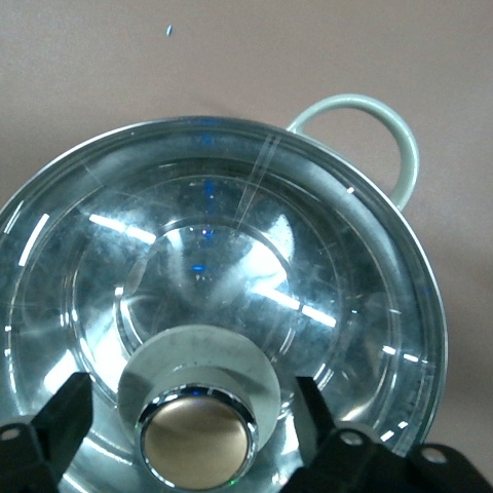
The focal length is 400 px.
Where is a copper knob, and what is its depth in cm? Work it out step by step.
Location: (197, 443)
Opposite edges: (146, 462), (247, 423)
Size in the image = sqrt((247 - 146)**2 + (462 - 423)**2) = 108 px
Physical size ~ 3.9 cm
Depth = focal length * physical size / size in the image = 400 * 3.9 / 108 = 14.4 cm
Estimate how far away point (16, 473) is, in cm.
8.6
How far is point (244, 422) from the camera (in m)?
0.143
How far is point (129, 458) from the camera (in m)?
0.211
